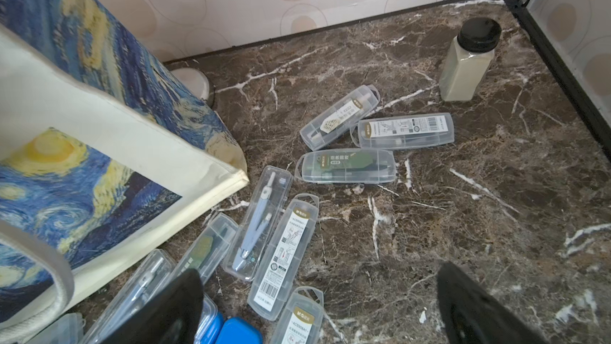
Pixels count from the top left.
To place the bottle at pixel (471, 51) at the case at pixel (277, 269), the robot would have to move it horizontally to the left in the image.
Considering only the image's vertical axis, the way the case at pixel (277, 269) lies from the bottle at pixel (471, 51) is down.
